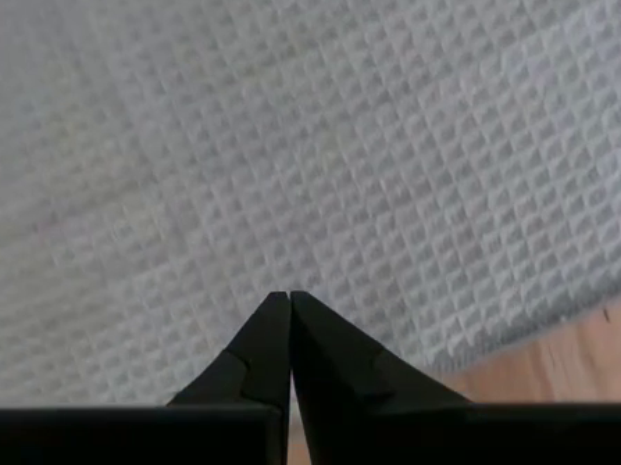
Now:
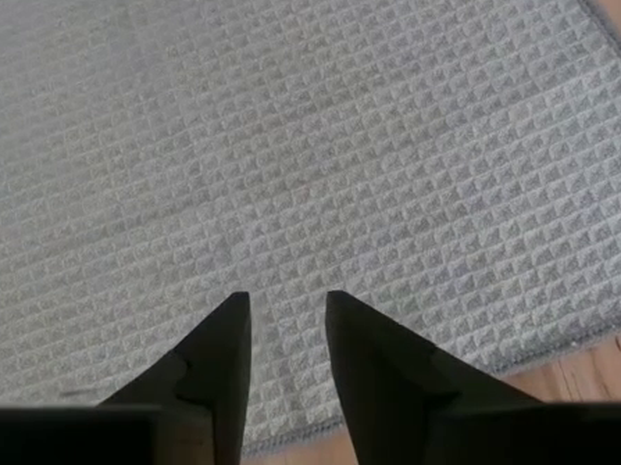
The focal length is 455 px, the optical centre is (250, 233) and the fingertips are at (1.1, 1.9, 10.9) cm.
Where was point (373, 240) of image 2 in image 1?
[348, 217]
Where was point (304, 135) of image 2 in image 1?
[264, 94]
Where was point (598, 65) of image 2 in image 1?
out of view
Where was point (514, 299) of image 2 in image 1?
[502, 274]
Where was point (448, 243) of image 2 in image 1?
[431, 216]
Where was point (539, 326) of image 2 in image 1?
[527, 302]
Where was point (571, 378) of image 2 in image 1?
[557, 353]
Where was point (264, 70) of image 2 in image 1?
[209, 12]
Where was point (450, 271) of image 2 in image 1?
[434, 247]
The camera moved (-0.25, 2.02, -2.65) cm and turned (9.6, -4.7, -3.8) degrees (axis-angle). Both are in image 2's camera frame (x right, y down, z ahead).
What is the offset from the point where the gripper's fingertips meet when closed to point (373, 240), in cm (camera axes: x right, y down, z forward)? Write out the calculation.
Match in image 1: (348, 217)
Lens distortion: small
With the camera's turn undone = (348, 217) rotated by (-9.6, 4.7, 3.8) degrees = (387, 302)
Disparity in y = 302 − 240 = 62 px
Pixels from centre = 302 − 233 = 69 px
Depth = (focal length × move down − pixels from centre × move ahead) ÷ disparity = (455 × 2.02 − 69 × (-2.65)) ÷ 62 = (919.1 − (-182.85)) ÷ 62 = 1101.95 ÷ 62 = 17.8 cm
Right of the camera = (x − centre x) × depth ÷ focal length = (373 − 250) × 17.8 ÷ 455 = 4.8 cm
Down from the camera = (y − centre y) × depth ÷ focal length = (240 − 233) × 17.8 ÷ 455 = 0.3 cm
Offset = (right, down, depth) − fingertips = (4.8, 0.3, 17.8) − (1.1, 1.9, 10.9) = (3.7, -1.6, 6.9) cm
Between the fingers? no
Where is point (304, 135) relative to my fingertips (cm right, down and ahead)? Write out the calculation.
Match in image 1: (264, 94)
Lens distortion: small
With the camera's turn undone = (264, 94) rotated by (-9.6, 4.7, 3.8) degrees = (307, 176)
Disparity in y = 176 − 135 = 41 px
Pixels from centre = 176 − 233 = -57 px
Depth = (focal length × move down − pixels from centre × move ahead) ÷ disparity = (455 × 2.02 − (-57) × (-2.65)) ÷ 41 = (919.1 − 151.05) ÷ 41 = 768.05 ÷ 41 = 18.7 cm
Right of the camera = (x − centre x) × depth ÷ focal length = (304 − 250) × 18.7 ÷ 455 = 2.2 cm
Down from the camera = (y − centre y) × depth ÷ focal length = (135 − 233) × 18.7 ÷ 455 = -4.0 cm
Offset = (right, down, depth) − fingertips = (2.2, -4.0, 18.7) − (1.1, 1.9, 10.9) = (1.1, -5.9, 7.8) cm
Between the fingers? no
